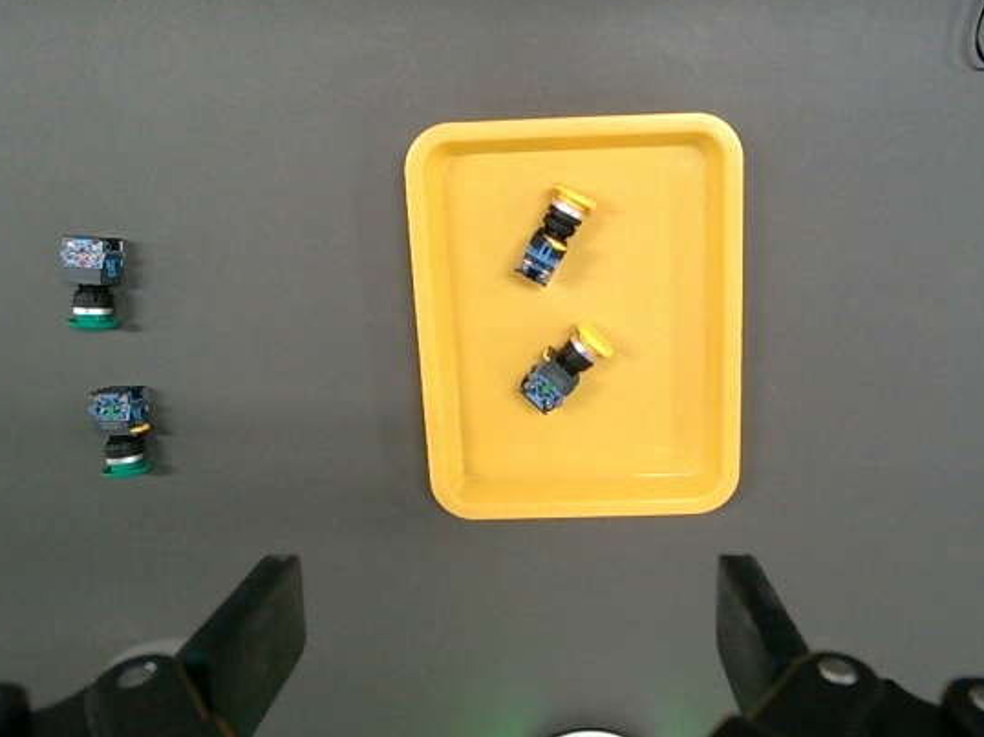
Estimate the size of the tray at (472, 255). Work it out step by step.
Actual size ≈ 33.1 cm
Opposite edges: (572, 117), (584, 515)
Size in the image = sqrt((584 - 572)^2 + (515 - 117)^2) = 398 px
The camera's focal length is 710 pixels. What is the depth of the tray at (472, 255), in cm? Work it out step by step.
Distance = focal length * actual size / size in the image = 710 * 33.1 / 398 = 59.0 cm
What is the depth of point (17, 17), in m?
0.574
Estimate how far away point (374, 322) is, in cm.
61.4
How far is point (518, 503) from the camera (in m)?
0.613
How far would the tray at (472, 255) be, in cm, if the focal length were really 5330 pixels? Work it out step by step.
Distance = focal length * actual size / size in the image = 5330 * 33.1 / 398 = 443.3 cm
